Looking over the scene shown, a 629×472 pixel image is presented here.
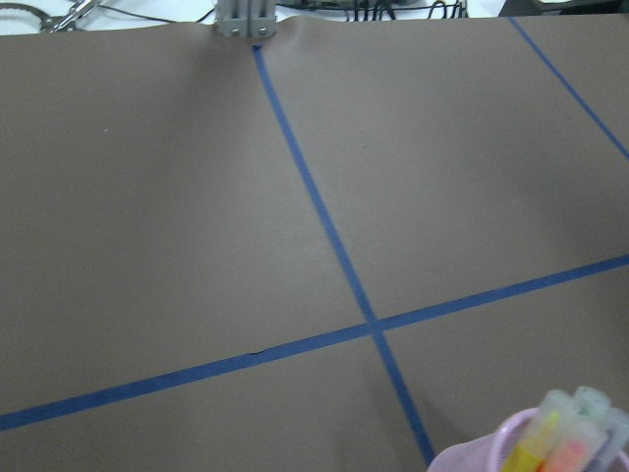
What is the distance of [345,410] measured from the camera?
331mm

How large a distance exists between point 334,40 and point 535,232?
0.329m

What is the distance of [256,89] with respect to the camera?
19.52 inches

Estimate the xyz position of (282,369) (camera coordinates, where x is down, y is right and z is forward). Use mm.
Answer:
(98, -24, 339)

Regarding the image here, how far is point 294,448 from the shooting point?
0.311 meters

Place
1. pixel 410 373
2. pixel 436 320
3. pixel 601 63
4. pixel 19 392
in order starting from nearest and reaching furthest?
pixel 19 392
pixel 410 373
pixel 436 320
pixel 601 63

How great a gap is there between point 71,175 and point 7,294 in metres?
0.116

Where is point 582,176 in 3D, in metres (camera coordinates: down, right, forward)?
(-0.069, 0.300, 0.511)

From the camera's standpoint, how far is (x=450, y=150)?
49.7cm

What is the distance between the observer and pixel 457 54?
59.8 centimetres

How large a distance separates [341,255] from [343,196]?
6.6cm

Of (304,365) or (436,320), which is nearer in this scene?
(304,365)

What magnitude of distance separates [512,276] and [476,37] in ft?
1.231

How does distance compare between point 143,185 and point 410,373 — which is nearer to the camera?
point 410,373

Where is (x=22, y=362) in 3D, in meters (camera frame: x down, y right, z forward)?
(0.085, -0.201, 0.312)

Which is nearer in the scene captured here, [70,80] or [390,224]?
[390,224]

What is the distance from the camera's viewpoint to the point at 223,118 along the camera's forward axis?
465mm

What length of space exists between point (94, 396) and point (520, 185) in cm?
44.0

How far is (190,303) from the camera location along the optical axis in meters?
0.354

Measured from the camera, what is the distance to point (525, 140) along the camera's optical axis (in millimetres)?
527

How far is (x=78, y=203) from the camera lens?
38.5 cm

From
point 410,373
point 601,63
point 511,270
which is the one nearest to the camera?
point 410,373

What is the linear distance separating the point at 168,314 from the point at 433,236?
0.246m
